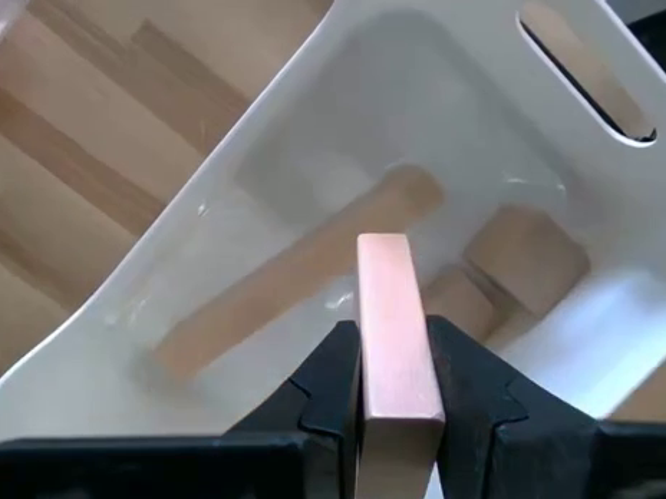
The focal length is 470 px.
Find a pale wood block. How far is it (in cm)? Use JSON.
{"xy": [523, 250], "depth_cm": 18.5}
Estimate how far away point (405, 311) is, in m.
0.102
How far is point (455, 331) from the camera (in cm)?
9.8
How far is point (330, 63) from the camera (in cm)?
18.2
